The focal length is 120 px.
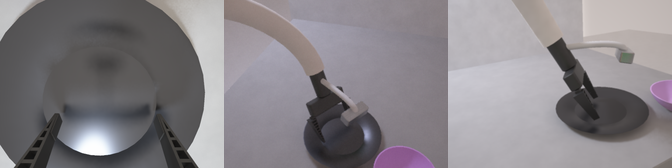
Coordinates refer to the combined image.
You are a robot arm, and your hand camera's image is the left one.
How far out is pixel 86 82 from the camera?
131 millimetres

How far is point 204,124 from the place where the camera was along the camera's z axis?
0.496 feet

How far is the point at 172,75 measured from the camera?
0.418 feet

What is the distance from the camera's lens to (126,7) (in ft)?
0.363

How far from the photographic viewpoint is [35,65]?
0.120 meters

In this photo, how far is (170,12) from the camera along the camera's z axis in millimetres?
127

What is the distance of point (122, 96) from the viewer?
0.445 feet

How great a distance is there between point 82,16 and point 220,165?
256 mm

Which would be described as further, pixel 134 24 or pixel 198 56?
pixel 198 56

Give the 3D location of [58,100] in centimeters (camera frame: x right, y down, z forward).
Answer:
(-6.0, 1.8, 13.3)

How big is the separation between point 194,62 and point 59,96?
0.148 metres

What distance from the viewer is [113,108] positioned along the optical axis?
0.137 m

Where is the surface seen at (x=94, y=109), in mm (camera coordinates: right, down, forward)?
(-21, 29, 137)

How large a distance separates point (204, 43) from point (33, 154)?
0.201 meters

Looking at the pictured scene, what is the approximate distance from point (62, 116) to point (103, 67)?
0.238 feet
